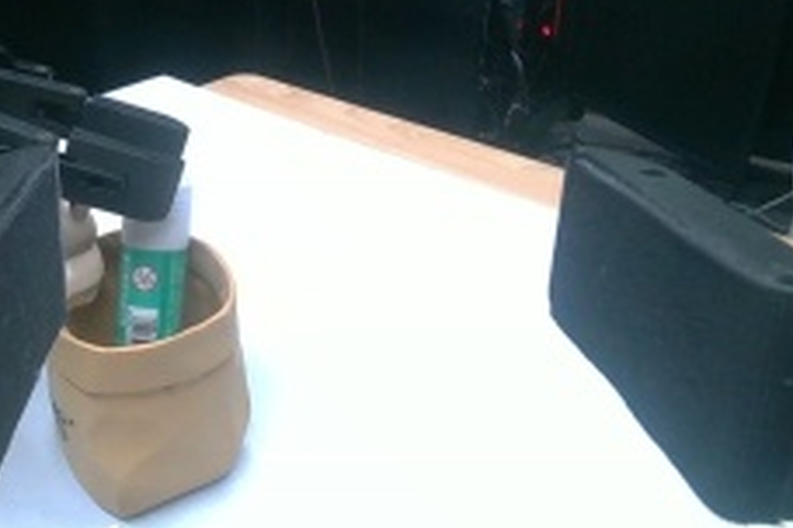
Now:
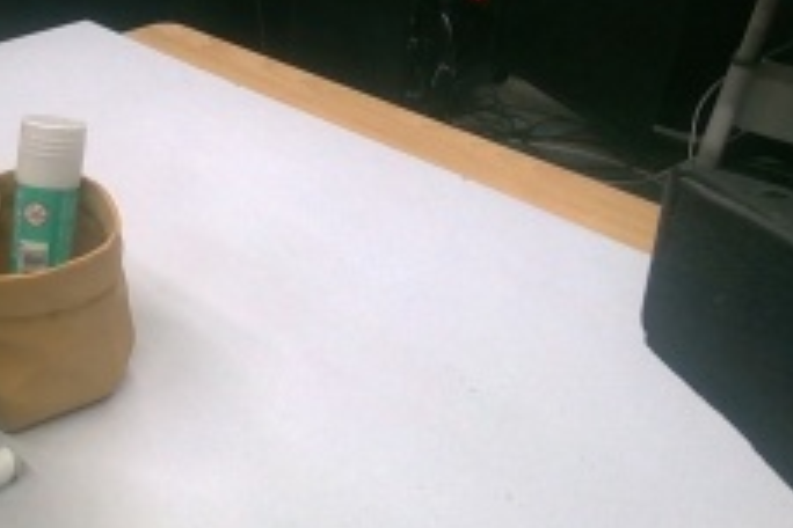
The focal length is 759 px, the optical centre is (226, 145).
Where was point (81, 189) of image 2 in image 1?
[190, 250]
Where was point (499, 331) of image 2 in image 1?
hidden
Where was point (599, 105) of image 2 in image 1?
[688, 138]
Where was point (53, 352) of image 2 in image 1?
[170, 430]
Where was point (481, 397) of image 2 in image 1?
[642, 470]
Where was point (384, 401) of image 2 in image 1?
[530, 476]
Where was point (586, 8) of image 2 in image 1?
[665, 37]
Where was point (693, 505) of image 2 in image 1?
out of view
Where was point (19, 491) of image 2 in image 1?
out of view
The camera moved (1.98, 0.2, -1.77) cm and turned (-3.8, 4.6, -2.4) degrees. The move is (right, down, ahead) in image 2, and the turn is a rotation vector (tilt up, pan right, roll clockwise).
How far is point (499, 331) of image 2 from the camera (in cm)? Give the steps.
In image 1: hidden, so can't triangulate
Depth ≈ 35.7 cm
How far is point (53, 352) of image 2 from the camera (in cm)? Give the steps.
In image 1: (170, 430)
Lens distortion: small
Corrected for the turn = (170, 430) rotated by (3.8, -4.6, 2.4) degrees = (99, 373)
Shift in x = 99 - 53 = 46 px
Pixels from centre = 99 - 226 = -127 px
Depth = (focal length * move right - pixels from centre * move ahead) / shift = (759 * 1.98 - (-127) * (-1.77)) / 46 = (1502.82 - 224.79) / 46 = 1278.03 / 46 = 27.8 cm
